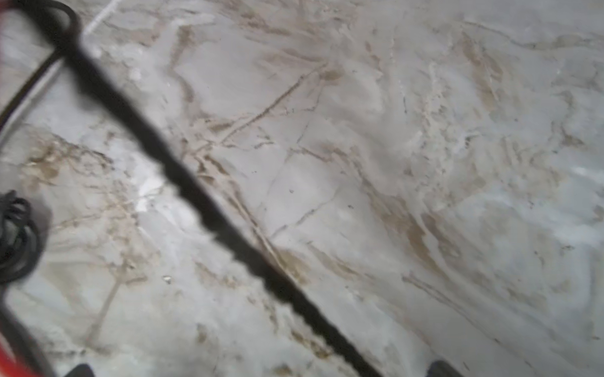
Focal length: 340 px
sensor-to-pixel (305, 192) distance = 0.168 m.
depth reading for pixel (256, 104) = 0.194 m.
nearer item, pixel (294, 114) vs pixel (103, 306) = Pixel (103, 306).
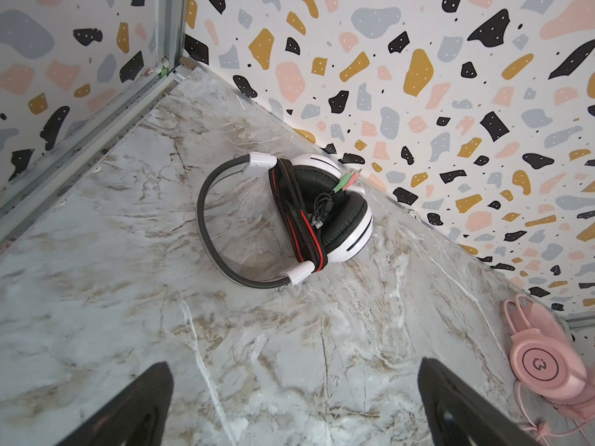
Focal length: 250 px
sensor-to-pixel (136, 251) distance = 0.273 m.
depth reading for pixel (104, 193) = 0.285 m.
nearer item, pixel (249, 16) vs pixel (464, 336) = Pixel (249, 16).
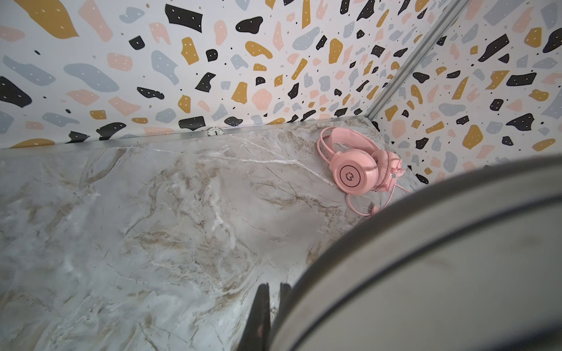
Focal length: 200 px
sensor-to-pixel (479, 116) distance = 0.552 m.
depth reading for pixel (103, 183) = 0.329 m.
nearer item, pixel (142, 319) vs pixel (258, 202) = Pixel (142, 319).
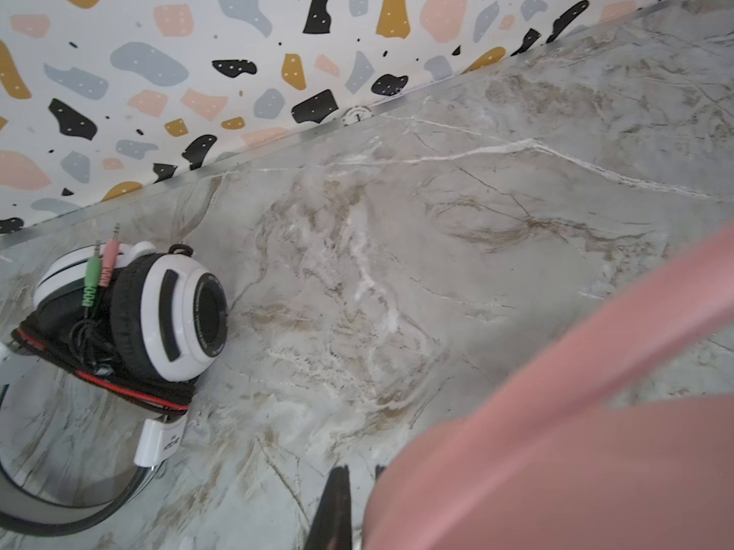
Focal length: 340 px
sensor-to-pixel (431, 32) distance = 0.418 m.
depth reading for pixel (516, 4) = 0.429 m.
nearer item, pixel (187, 261) vs pixel (410, 147) = Pixel (187, 261).
